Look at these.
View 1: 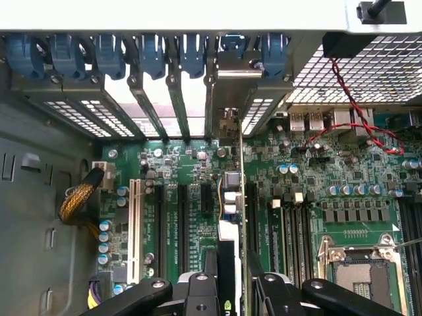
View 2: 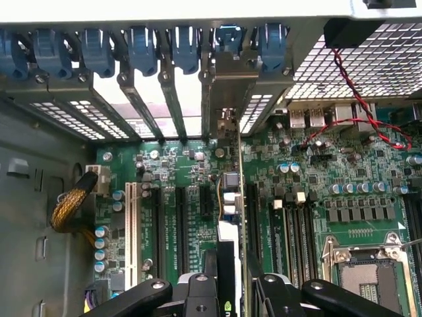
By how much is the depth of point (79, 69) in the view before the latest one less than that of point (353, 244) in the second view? 0.098 m
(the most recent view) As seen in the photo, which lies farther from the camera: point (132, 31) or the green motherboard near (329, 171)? the green motherboard near (329, 171)
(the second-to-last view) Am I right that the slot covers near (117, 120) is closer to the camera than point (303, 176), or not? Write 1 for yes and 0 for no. 1
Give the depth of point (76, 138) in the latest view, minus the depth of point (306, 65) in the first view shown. 0.052 m
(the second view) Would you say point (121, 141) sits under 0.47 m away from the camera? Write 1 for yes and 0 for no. 1
